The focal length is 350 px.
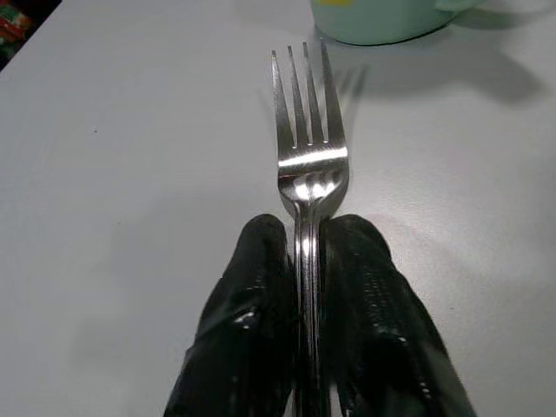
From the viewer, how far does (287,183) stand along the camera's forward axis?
11.3 cm

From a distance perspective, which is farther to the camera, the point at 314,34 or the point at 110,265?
the point at 314,34

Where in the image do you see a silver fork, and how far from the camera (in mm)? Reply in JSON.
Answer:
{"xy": [309, 165], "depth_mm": 114}

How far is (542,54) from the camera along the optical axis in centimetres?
12.5

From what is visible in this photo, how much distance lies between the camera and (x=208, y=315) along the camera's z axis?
0.067 meters

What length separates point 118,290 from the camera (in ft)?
0.390

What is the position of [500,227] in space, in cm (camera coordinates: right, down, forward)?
(6.1, 0.6, 9.7)

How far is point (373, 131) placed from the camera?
12.7 centimetres

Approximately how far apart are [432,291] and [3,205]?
18.3 centimetres

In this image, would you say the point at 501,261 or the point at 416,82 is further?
the point at 416,82

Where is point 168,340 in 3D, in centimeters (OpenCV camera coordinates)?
(-3.2, 4.0, 10.4)

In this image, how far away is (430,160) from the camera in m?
0.114

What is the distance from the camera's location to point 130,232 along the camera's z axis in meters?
0.131

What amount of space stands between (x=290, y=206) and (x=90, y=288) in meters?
0.076

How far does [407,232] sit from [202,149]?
8.6cm

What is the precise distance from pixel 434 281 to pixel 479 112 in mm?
63

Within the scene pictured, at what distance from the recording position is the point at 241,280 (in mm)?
72

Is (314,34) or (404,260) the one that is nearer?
(404,260)
